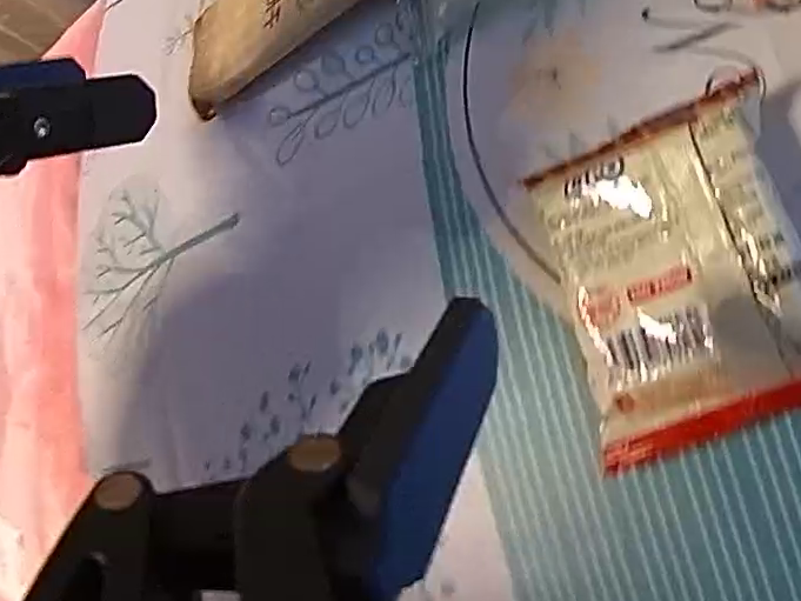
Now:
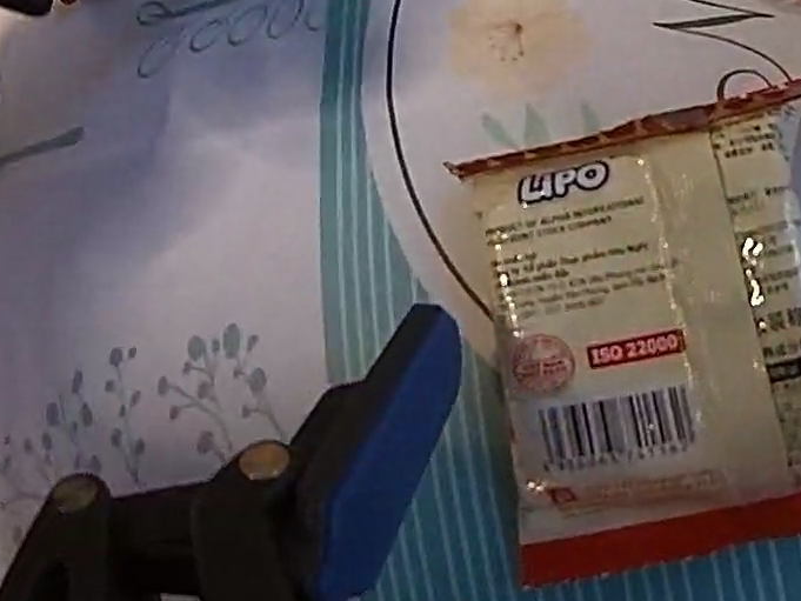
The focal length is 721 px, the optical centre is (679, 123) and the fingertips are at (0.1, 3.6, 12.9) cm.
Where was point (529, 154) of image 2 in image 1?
[570, 162]
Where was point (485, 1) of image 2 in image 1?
[528, 56]
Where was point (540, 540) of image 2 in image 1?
[615, 438]
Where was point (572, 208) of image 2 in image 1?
[602, 195]
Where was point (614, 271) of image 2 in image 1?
[637, 233]
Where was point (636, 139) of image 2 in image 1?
[641, 137]
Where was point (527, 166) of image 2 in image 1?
[569, 171]
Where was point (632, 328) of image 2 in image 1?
[655, 271]
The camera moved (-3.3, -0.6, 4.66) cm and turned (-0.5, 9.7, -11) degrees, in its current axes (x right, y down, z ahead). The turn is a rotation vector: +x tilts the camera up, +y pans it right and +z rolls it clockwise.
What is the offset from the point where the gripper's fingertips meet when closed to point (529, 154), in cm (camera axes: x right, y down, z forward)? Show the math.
In image 1: (570, 162)
Lens distortion: small
Without the rotation = (570, 162) rotated by (0.5, -9.7, 11) degrees = (436, 123)
Disparity in x = 436 − 529 = -93 px
Pixels from centre = 436 − 679 = -243 px
Depth = (focal length × move right − pixels from centre × move ahead) ÷ disparity = (721 × (-3.3) − (-243) × 4.66) ÷ (-93) = (-2379.3 − (-1132.38)) ÷ (-93) = -1246.92 ÷ (-93) = 13.4 cm
Right of the camera = (x − centre x) × depth ÷ focal length = (529 − 679) × 13.4 ÷ 721 = -2.8 cm
Down from the camera = (y − centre y) × depth ÷ focal length = (154 − 123) × 13.4 ÷ 721 = 0.6 cm
Offset = (right, down, depth) − fingertips = (-2.8, 0.6, 13.4) − (0.1, 3.6, 12.9) = (-2.9, -3.0, 0.5) cm
Is that point where the fingertips would close? no
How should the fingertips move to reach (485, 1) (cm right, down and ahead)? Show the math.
In image 1: (528, 56)
Lens distortion: small
Without the rotation = (528, 56) rotated by (0.5, -9.7, 11) degrees = (413, 5)
Disparity in x = 413 − 485 = -72 px
Pixels from centre = 413 − 679 = -266 px
Depth = (focal length × move right − pixels from centre × move ahead) ÷ disparity = (721 × (-3.3) − (-266) × 4.66) ÷ (-72) = (-2379.3 − (-1239.56)) ÷ (-72) = -1139.74 ÷ (-72) = 15.8 cm
Right of the camera ≈ -4.4 cm
Down from the camera ≈ -2.8 cm
Offset = (right, down, depth) − fingertips = (-4.4, -2.8, 15.8) − (0.1, 3.6, 12.9) = (-4.5, -6.4, 2.9) cm
Is that point where the fingertips would close? no
